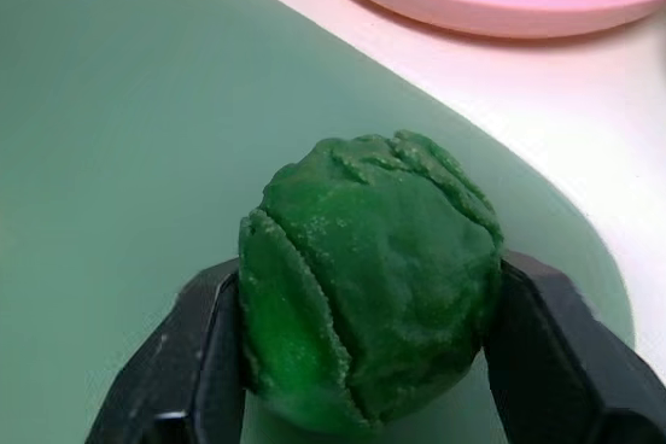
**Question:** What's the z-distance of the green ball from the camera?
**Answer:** approximately 7.0 cm

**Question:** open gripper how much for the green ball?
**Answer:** approximately 4.4 cm

